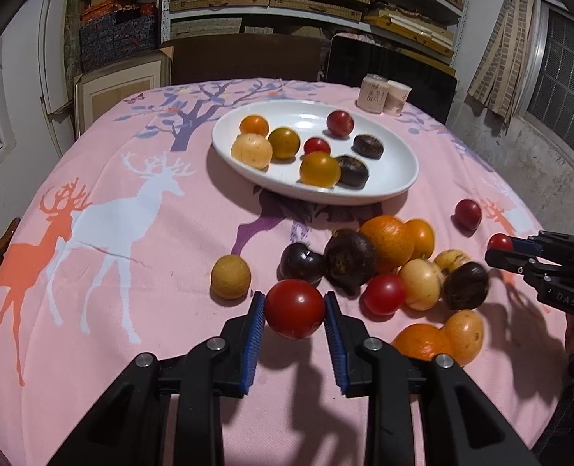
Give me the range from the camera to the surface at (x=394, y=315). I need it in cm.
16 centimeters

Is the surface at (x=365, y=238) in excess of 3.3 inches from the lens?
yes

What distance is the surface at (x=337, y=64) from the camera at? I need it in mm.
1074 millimeters

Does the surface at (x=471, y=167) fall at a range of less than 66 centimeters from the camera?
yes

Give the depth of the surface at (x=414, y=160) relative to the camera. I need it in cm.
26 centimeters

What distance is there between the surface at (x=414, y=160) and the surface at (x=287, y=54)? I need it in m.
1.22 meters

